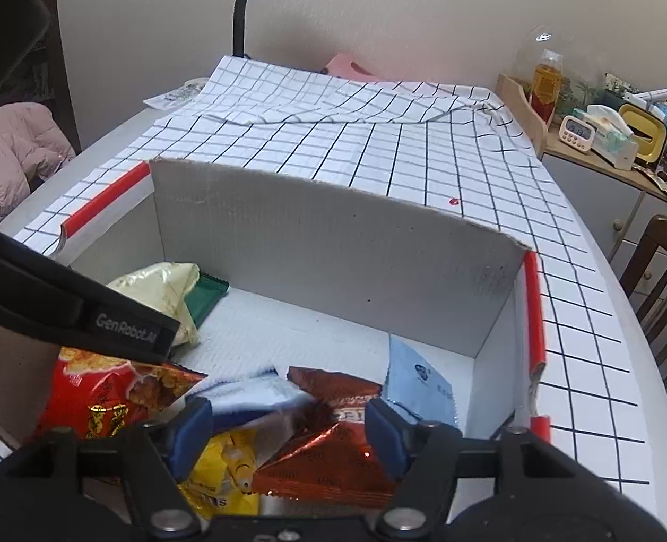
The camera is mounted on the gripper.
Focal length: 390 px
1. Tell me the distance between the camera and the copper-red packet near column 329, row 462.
around 169 mm
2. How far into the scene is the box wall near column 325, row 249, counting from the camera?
around 279 mm
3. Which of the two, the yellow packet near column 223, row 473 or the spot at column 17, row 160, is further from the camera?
the spot at column 17, row 160
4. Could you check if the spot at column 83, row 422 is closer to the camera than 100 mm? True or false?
false
